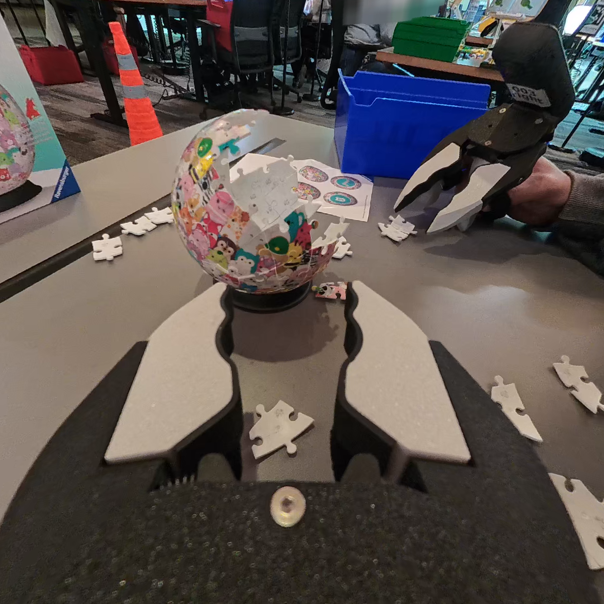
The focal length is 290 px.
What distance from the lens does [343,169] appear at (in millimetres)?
454

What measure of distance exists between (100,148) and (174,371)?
262.9 centimetres

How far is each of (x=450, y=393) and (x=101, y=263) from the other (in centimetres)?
29.8

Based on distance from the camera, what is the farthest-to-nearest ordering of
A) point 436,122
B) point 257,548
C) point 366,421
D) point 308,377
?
point 436,122
point 308,377
point 366,421
point 257,548

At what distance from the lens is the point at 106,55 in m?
3.459

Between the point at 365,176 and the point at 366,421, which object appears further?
the point at 365,176

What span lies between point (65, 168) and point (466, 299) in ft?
1.484

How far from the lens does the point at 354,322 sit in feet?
0.327

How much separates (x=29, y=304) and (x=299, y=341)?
215 mm

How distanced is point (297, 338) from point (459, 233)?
0.869ft

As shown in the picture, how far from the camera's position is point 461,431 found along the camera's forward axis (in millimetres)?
66

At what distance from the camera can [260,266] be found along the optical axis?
181 millimetres

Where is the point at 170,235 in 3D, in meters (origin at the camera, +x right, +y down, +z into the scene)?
(-0.141, -0.070, 0.303)

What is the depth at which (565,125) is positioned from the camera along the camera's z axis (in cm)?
343.3

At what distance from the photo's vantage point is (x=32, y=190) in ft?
0.981

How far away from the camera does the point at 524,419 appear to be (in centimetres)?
19.6

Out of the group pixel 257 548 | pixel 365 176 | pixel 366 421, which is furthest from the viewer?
pixel 365 176

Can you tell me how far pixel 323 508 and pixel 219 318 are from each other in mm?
67

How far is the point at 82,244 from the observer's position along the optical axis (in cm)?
27.7

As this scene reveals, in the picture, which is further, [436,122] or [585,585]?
[436,122]

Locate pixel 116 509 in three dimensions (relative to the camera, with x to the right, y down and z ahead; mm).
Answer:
(-34, 37, 50)

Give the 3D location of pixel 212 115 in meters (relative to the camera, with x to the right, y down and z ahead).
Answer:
(-0.870, -1.795, 2.787)
